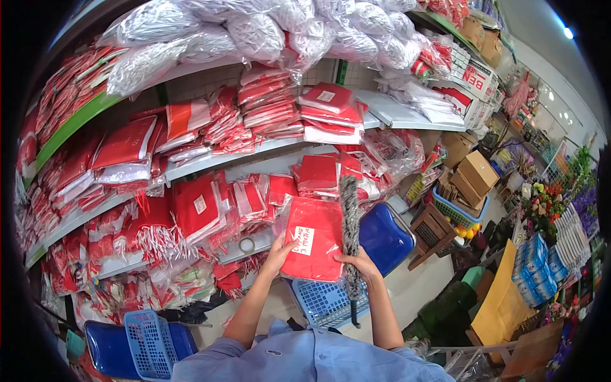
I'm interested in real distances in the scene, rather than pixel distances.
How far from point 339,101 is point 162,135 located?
0.59 m

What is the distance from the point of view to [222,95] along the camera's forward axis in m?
0.51

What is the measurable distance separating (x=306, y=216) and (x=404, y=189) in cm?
161.0

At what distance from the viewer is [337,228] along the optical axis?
539mm

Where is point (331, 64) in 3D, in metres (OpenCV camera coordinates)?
(0.095, -0.667, 0.859)

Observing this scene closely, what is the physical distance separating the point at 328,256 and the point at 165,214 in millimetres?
695

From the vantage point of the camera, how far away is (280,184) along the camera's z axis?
0.90m

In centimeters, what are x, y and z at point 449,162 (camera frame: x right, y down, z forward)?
(149.8, -32.7, 176.5)

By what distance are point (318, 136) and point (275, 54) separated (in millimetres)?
308

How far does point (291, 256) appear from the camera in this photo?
48.8cm

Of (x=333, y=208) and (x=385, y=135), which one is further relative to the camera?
(x=385, y=135)

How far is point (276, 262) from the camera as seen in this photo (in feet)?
1.51

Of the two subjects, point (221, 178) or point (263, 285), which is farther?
point (221, 178)

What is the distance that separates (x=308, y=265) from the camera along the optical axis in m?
0.48

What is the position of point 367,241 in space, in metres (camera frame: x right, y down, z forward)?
(0.417, 0.372, 1.432)

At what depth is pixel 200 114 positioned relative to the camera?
44.1 cm

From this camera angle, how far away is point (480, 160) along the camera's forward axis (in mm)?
929

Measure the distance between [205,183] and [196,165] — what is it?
0.29 meters

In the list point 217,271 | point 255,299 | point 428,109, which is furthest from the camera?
point 217,271

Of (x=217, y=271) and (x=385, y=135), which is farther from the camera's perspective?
(x=385, y=135)

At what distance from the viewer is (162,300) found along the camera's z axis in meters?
0.81

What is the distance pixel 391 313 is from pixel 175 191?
1.01 metres

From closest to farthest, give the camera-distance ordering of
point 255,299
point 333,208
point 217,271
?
1. point 255,299
2. point 333,208
3. point 217,271
